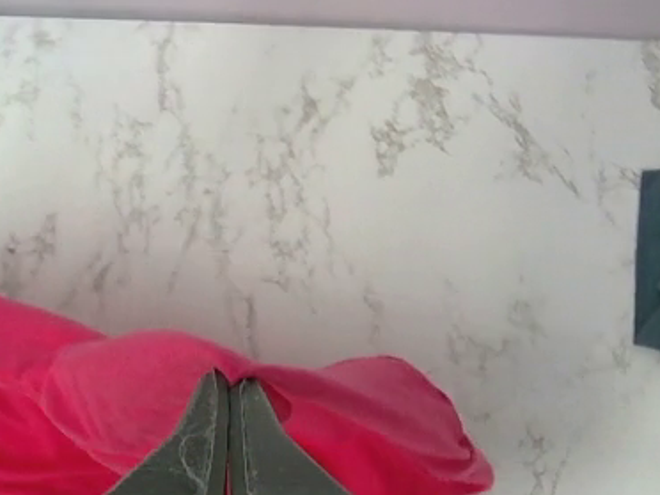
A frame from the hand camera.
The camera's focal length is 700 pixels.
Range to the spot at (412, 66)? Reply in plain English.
The depth is 23.5 inches.
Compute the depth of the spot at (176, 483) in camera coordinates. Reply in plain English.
I'd say 3.4 inches.
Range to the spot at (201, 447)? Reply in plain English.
Estimated at 3.9 inches.
